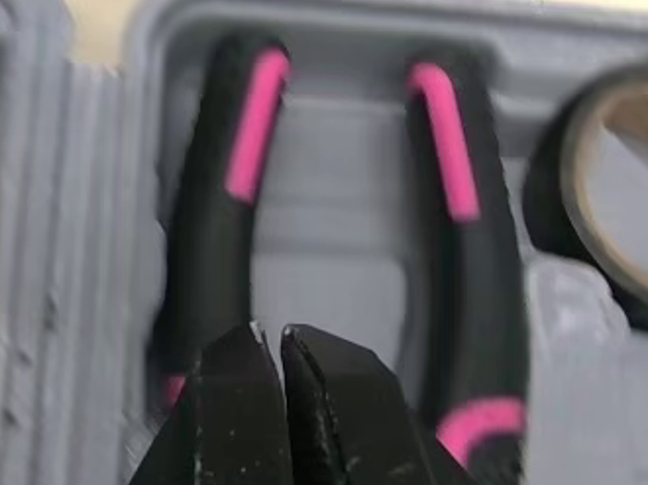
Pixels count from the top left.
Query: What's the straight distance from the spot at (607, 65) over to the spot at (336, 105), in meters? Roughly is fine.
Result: Just about 0.05 m.
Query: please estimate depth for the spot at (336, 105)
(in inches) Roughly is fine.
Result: Approximately 5 in.
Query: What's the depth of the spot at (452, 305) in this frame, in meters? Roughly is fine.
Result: 0.12 m or so.
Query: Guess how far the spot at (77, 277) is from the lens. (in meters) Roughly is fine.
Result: Looks like 0.10 m.
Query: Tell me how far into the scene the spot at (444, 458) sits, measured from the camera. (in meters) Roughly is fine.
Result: Approximately 0.07 m.
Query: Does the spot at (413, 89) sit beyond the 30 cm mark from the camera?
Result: no
